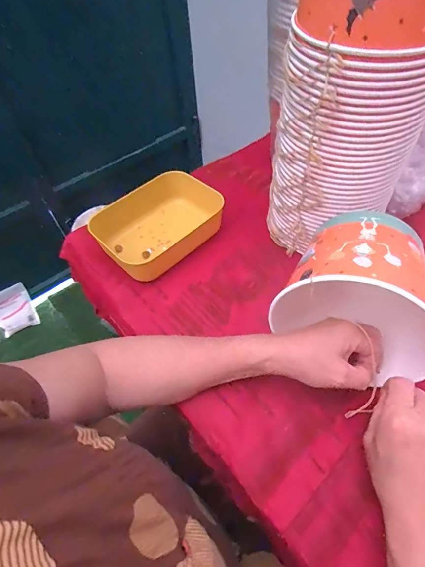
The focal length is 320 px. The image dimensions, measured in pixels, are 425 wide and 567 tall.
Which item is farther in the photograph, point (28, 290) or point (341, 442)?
point (28, 290)

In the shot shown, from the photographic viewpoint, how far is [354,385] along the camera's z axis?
12.77 inches

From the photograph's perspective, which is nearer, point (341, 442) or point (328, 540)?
point (328, 540)

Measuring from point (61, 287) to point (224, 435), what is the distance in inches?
56.48

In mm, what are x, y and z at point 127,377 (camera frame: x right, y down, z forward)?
(-90, 98, 344)

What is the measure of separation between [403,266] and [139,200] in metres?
0.400

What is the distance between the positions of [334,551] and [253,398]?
145mm

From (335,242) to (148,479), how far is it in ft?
0.931

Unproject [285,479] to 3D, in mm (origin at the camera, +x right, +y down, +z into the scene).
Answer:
(73, 195, 334)

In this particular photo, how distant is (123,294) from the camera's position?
482mm

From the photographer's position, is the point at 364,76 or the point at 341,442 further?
the point at 341,442

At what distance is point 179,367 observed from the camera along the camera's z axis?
13.70 inches

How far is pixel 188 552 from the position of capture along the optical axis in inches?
10.73

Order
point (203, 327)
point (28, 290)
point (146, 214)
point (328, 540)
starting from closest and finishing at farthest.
point (328, 540)
point (203, 327)
point (146, 214)
point (28, 290)

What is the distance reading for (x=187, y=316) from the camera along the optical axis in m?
0.444

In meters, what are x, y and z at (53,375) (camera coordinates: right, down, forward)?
(-0.158, 0.091, 0.326)

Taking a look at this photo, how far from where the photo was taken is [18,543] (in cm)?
18.4

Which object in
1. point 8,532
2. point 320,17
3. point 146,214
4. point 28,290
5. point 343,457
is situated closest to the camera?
point 8,532

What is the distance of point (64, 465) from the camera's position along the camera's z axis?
0.796ft

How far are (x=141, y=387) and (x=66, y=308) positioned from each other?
126.3 centimetres

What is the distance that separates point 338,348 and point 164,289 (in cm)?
25.5

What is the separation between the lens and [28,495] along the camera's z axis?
0.689 feet

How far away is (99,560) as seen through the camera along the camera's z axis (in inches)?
8.41
